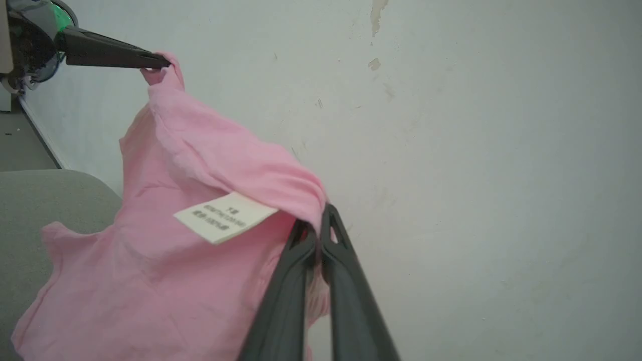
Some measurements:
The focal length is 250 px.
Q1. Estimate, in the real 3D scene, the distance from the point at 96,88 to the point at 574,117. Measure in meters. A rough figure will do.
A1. 1.06

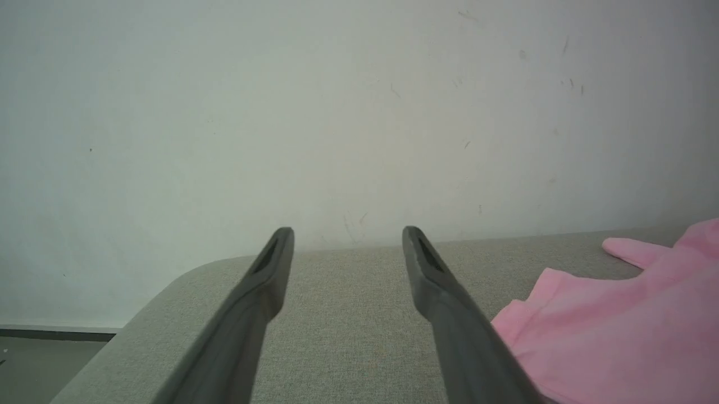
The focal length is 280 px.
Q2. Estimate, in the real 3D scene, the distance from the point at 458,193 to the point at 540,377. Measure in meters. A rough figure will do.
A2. 0.34

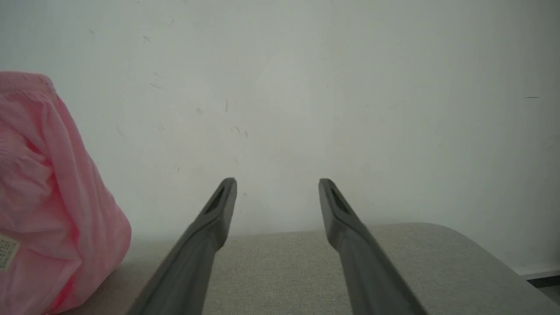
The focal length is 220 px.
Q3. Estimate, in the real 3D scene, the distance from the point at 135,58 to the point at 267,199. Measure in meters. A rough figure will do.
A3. 0.42

